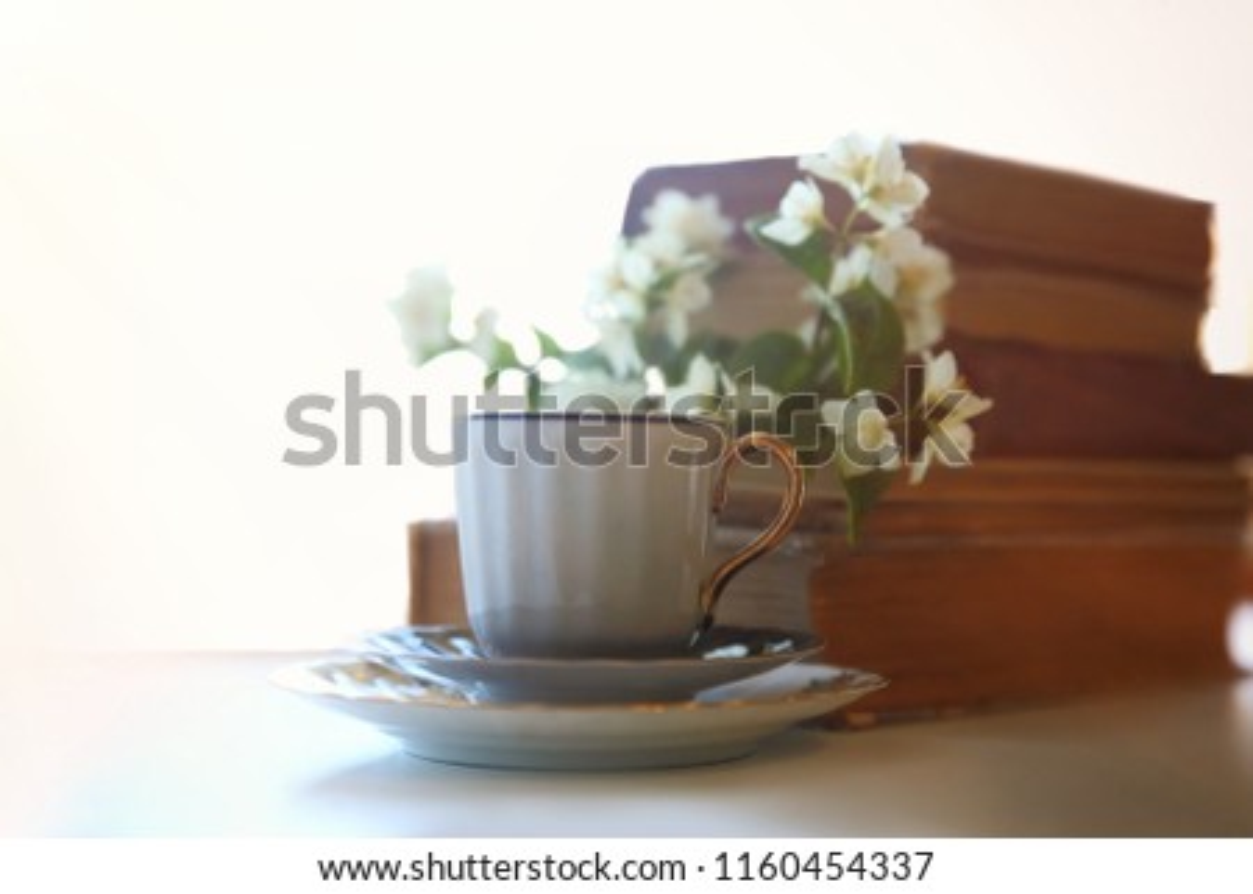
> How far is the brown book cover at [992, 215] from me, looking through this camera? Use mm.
Roughly 714 mm
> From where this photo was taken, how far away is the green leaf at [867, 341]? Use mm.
Roughly 644 mm
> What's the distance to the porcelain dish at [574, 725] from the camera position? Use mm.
Roughly 532 mm
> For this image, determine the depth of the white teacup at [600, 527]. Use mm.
Roughly 570 mm
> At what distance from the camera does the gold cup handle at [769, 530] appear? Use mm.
Roughly 598 mm
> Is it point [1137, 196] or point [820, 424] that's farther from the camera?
Point [1137, 196]
